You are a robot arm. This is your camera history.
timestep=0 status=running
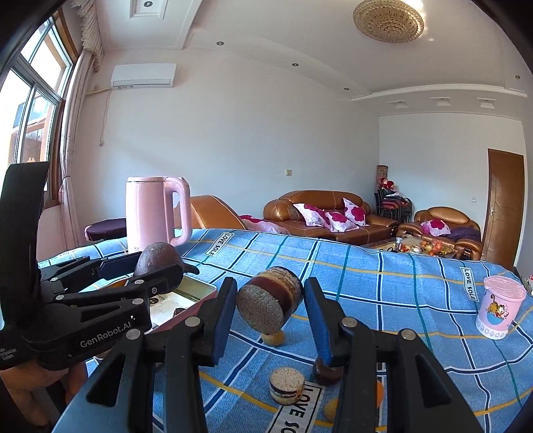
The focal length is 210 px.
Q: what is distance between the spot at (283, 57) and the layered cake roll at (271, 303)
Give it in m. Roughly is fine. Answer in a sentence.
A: The direct distance between the spot at (283, 57) and the layered cake roll at (271, 303) works out to 3.2 m.
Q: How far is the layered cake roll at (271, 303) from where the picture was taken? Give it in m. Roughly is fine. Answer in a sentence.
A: The layered cake roll at (271, 303) has a depth from the camera of 0.1 m.
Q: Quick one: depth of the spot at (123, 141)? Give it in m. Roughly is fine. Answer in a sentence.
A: The camera sees the spot at (123, 141) at a depth of 1.7 m.
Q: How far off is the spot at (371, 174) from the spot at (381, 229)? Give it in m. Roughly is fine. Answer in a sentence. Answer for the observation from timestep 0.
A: The distance separating the spot at (381, 229) and the spot at (371, 174) is roughly 1.7 m.
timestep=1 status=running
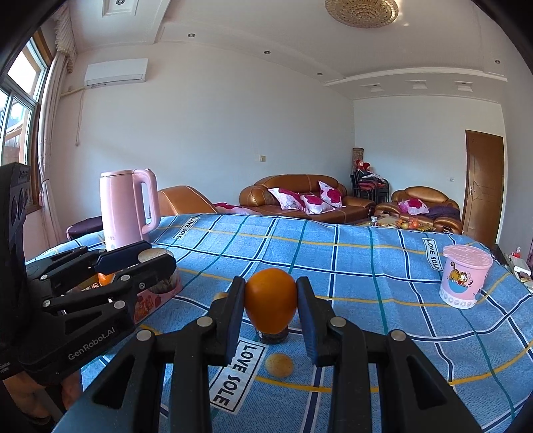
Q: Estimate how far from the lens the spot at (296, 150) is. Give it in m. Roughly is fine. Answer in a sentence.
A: Looking through the camera, the spot at (296, 150) is about 3.2 m away.
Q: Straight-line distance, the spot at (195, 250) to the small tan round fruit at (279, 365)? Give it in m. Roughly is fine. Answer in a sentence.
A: The spot at (195, 250) and the small tan round fruit at (279, 365) sit about 0.4 m from each other.
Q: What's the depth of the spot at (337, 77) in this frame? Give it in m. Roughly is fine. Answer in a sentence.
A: From the lens, the spot at (337, 77) is about 2.9 m away.
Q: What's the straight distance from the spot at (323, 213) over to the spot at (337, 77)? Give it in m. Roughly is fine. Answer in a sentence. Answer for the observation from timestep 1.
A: The spot at (323, 213) and the spot at (337, 77) sit about 2.8 m from each other.
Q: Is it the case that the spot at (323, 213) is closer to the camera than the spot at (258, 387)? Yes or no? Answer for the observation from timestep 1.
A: No.
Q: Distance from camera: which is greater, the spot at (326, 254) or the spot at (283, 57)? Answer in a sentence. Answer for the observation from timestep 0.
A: As for the spot at (326, 254) and the spot at (283, 57), the farther away is the spot at (283, 57).
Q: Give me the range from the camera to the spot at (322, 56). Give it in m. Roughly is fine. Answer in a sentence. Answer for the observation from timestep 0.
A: The camera sees the spot at (322, 56) at a depth of 2.1 m.
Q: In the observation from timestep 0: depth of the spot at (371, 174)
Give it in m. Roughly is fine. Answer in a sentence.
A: Looking through the camera, the spot at (371, 174) is about 3.9 m away.
